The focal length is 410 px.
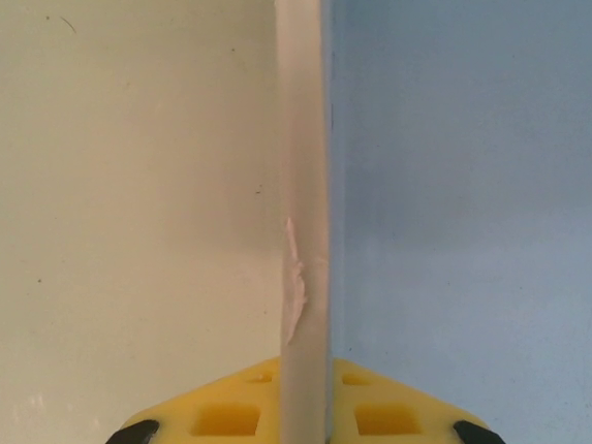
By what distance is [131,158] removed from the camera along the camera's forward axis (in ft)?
0.44

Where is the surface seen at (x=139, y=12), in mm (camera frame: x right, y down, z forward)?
(-50, -67, 131)

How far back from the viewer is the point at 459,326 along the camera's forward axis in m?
0.13

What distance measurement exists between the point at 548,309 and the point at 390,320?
0.05 metres

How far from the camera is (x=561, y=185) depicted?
13.0 cm

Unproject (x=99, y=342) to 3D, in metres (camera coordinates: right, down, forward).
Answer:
(-0.066, 0.040, 0.137)

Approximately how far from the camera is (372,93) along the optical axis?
5.35 inches

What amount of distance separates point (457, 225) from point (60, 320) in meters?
0.14

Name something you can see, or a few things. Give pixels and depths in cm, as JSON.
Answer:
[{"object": "pale plastic basket wall", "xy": [303, 126], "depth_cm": 6.5}]

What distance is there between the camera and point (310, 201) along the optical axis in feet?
0.21

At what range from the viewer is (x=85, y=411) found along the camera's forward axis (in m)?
0.14

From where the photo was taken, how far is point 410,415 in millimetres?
67

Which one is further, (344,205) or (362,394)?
(344,205)

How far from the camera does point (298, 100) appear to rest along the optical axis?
6.5 centimetres

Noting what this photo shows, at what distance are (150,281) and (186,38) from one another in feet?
0.26

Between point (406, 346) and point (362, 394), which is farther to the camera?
point (406, 346)

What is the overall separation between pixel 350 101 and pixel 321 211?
3.21 inches
